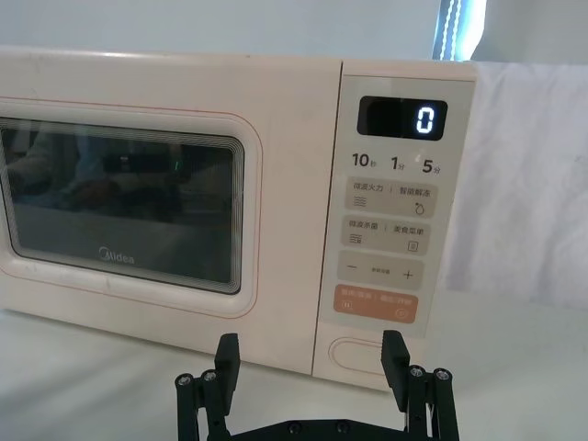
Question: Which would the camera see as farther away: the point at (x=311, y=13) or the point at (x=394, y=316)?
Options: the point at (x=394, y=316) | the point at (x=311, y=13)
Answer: the point at (x=311, y=13)

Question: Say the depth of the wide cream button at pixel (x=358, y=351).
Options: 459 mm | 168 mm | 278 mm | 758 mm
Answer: 278 mm

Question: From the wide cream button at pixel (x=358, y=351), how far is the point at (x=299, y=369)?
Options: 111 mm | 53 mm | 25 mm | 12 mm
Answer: 53 mm

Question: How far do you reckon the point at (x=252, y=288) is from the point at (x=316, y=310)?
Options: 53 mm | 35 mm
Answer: 53 mm

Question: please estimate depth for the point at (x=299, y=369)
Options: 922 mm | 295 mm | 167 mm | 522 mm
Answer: 295 mm

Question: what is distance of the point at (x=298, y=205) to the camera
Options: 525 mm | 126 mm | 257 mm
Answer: 257 mm

